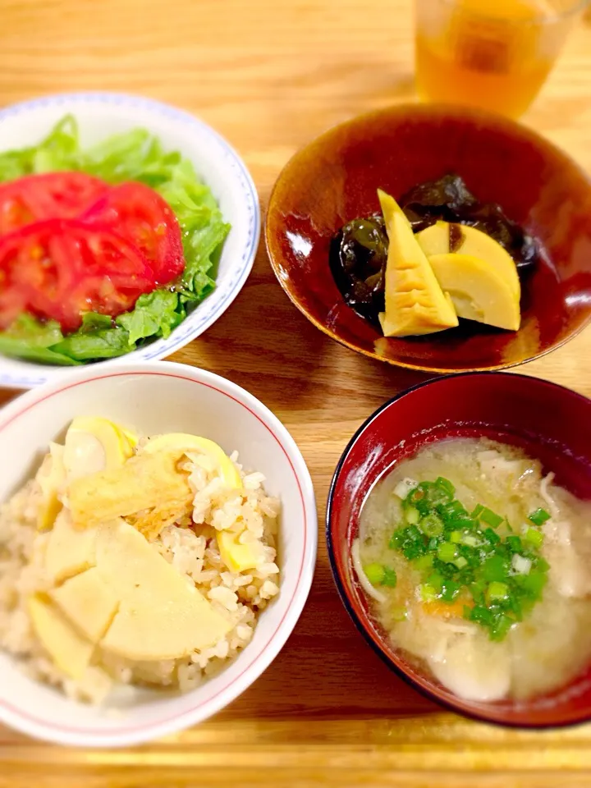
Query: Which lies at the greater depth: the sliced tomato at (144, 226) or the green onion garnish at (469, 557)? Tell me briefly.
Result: The sliced tomato sits farther back.
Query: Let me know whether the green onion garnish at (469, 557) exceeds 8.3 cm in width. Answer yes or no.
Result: no
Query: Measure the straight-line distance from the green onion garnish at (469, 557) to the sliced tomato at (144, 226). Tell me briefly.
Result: roughly 20 cm
